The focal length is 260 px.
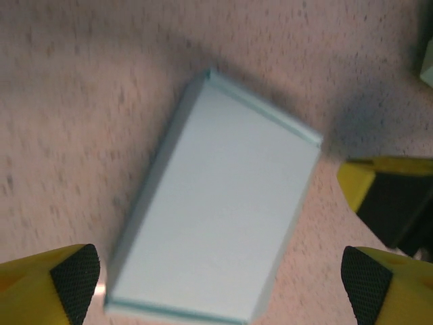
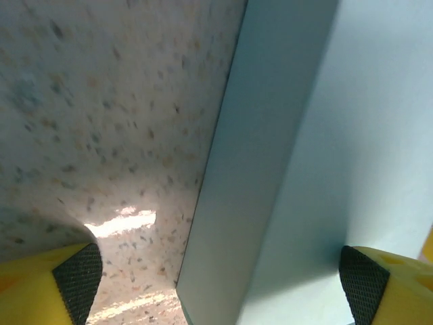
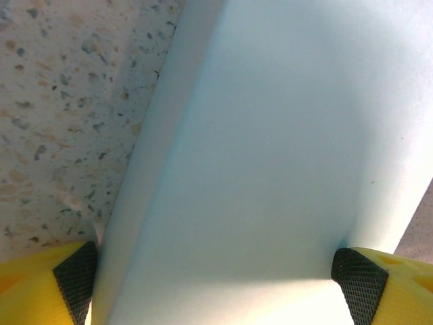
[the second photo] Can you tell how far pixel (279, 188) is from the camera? It's about 7.1 cm away.
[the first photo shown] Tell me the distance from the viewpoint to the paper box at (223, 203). Around 17.4 cm.
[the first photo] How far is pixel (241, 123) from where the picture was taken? Close to 17.0 cm.
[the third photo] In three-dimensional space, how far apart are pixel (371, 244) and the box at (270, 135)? roughly 6.6 cm
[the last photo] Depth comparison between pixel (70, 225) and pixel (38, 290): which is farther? Pixel (70, 225) is farther.
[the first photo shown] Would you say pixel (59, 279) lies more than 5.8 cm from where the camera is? yes
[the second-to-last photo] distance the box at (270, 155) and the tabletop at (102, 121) Just about 5.2 cm.
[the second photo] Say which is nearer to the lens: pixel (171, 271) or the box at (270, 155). The box at (270, 155) is closest.
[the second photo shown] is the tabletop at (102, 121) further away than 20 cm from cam no
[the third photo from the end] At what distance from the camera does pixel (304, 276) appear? Around 26.1 cm.
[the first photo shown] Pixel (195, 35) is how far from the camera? It's 19.1 cm away.
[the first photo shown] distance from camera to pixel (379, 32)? Somewhere near 25.5 cm.
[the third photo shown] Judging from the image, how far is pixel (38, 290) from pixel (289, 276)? I get 7.7 cm.
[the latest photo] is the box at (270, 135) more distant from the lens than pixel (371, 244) no
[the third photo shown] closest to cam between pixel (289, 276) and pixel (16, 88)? Pixel (16, 88) is closer.
